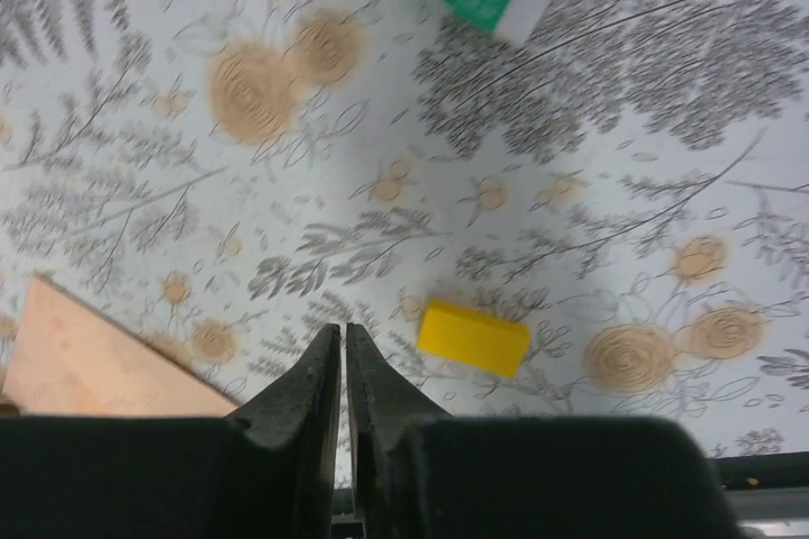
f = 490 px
Does the yellow block lie on the left-hand or right-hand side of the gripper?

right

Report the distance the yellow block lies ahead of the fingertips along the gripper's heading. [centimetres] Leave out the unit.

4.5

